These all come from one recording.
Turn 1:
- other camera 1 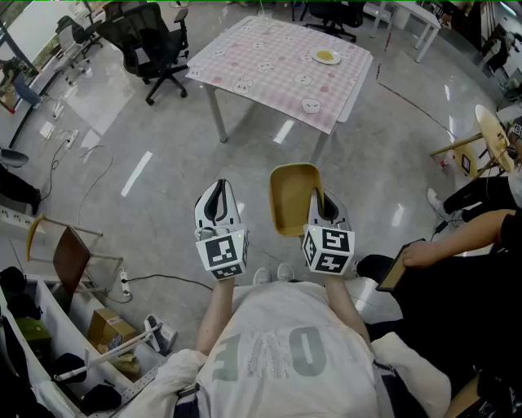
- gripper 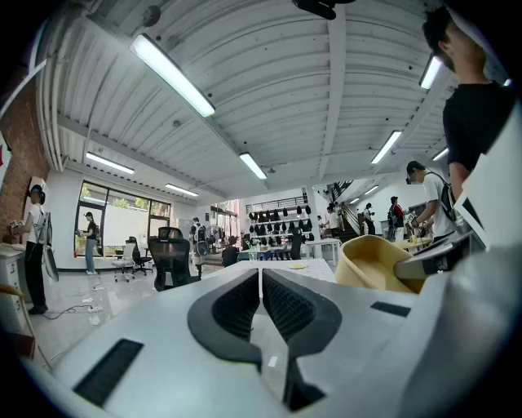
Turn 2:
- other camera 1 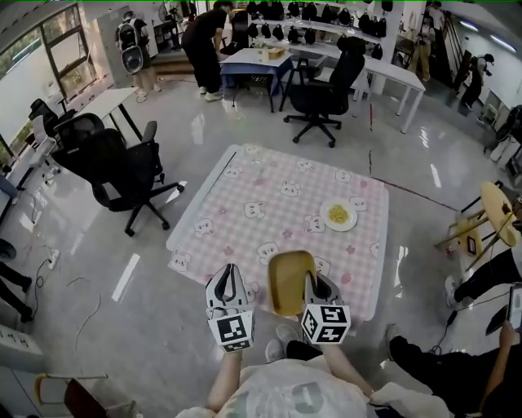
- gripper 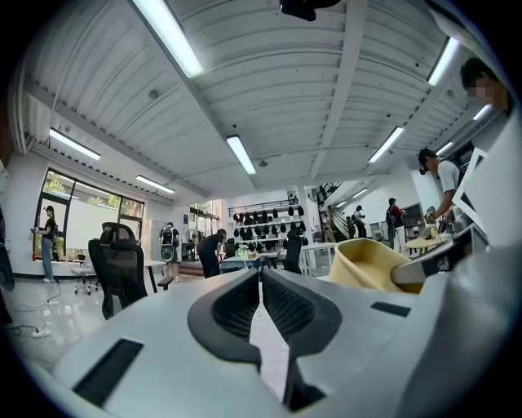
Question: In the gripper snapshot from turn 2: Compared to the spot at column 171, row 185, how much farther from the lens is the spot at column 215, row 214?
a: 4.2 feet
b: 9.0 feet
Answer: a

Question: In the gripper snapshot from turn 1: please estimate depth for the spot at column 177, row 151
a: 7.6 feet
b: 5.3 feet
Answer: a

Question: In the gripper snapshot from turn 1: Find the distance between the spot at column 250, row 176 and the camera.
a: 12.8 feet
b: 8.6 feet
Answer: a

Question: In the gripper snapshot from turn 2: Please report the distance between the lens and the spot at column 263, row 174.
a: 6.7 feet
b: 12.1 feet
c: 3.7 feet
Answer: b

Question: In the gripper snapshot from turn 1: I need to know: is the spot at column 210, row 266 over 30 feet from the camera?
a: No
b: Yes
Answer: a

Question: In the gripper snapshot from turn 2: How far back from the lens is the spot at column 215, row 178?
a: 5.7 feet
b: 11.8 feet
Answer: b

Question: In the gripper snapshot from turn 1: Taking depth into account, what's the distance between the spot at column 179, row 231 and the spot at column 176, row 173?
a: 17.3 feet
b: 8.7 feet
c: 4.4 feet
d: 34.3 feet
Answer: b

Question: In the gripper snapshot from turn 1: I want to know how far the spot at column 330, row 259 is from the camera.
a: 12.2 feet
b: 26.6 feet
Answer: a

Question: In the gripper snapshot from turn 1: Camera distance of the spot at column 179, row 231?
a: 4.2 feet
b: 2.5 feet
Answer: a

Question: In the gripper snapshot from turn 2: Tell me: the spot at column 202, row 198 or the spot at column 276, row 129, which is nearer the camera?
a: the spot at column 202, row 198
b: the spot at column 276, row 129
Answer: b

